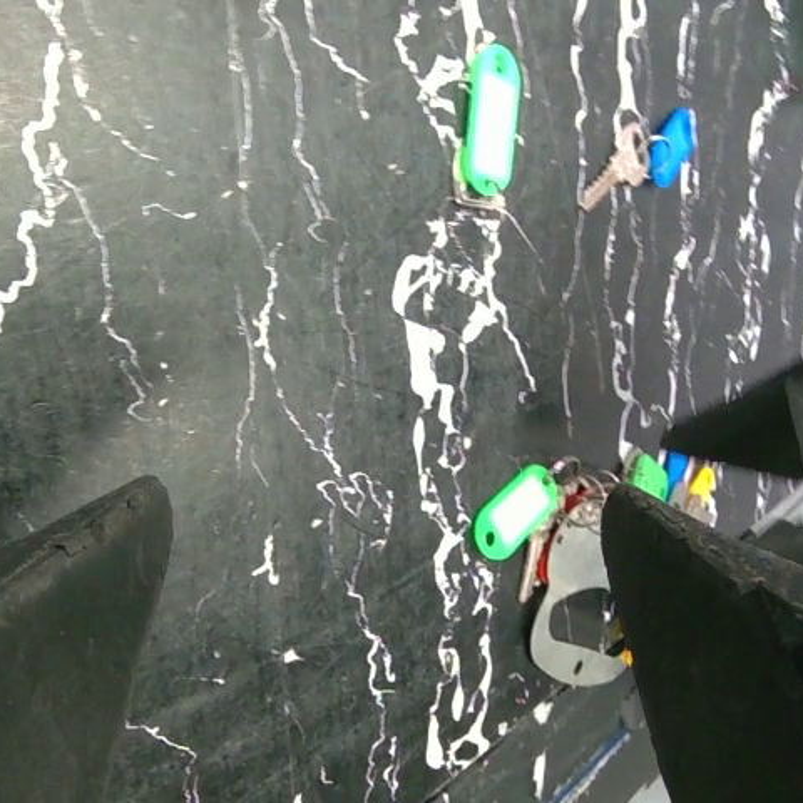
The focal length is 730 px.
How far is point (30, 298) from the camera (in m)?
0.15
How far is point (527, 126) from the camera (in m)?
0.26
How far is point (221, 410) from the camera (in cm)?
19.3
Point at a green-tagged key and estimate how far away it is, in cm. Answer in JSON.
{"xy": [524, 502], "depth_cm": 29.4}
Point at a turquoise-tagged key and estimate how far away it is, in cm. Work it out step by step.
Position in the image: (494, 74)
Opposite edges: (483, 194), (499, 45)
Apparent size = sqrt((499 - 483)^2 + (194 - 45)^2) = 150 px
Actual size ≈ 5.0 cm
Distance = focal length * actual size / apparent size = 730 * 5.0 / 150 = 24.3 cm
